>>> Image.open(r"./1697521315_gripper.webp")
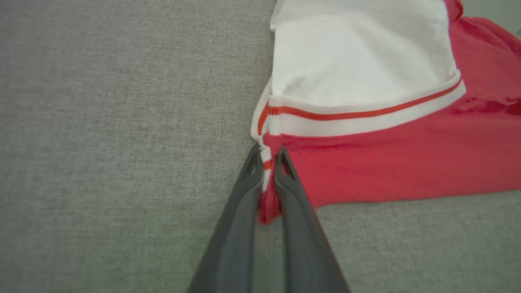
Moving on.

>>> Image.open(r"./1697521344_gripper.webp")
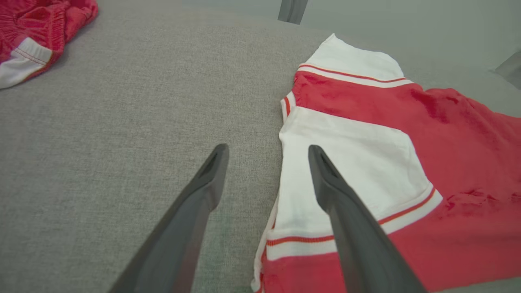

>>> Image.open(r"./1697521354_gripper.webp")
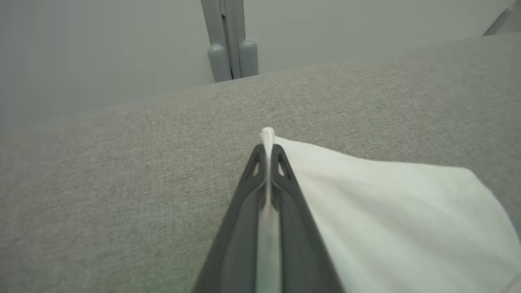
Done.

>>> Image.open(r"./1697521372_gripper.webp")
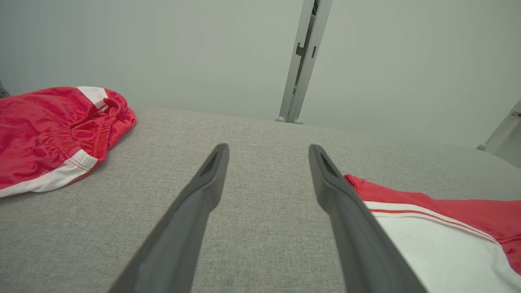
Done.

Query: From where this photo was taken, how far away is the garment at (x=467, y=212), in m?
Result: 0.247m
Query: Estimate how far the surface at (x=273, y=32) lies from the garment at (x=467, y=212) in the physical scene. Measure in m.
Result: 0.596m
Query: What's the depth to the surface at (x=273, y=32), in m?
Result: 0.596m
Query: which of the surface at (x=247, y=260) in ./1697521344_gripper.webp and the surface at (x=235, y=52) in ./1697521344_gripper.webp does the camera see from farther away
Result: The surface at (x=235, y=52) in ./1697521344_gripper.webp
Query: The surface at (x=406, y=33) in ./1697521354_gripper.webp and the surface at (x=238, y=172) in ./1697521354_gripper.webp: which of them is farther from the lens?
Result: The surface at (x=406, y=33) in ./1697521354_gripper.webp
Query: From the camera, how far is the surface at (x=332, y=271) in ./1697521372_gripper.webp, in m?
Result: 0.175m
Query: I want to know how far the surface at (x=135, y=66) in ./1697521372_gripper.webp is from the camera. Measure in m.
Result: 0.625m
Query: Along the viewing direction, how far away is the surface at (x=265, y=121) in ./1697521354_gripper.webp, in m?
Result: 0.144m
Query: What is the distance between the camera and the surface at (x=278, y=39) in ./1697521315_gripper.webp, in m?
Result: 0.136m
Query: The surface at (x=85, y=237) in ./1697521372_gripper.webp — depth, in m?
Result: 0.168m
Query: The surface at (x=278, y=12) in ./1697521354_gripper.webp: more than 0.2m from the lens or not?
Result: Yep
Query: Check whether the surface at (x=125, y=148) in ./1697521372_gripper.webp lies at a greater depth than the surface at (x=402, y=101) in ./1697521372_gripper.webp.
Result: Nope
